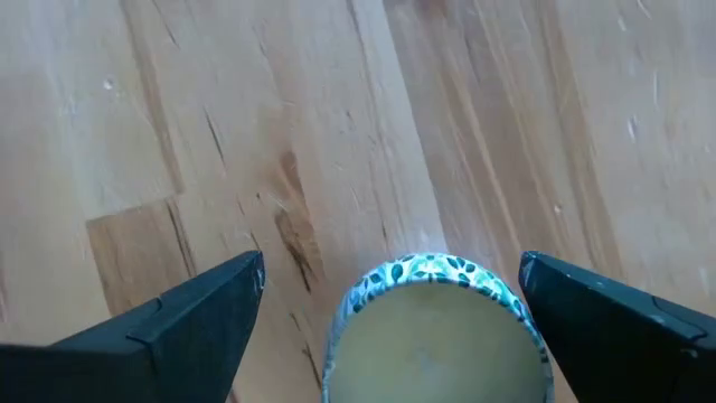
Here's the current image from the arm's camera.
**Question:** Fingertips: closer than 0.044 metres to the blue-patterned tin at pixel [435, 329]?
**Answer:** yes

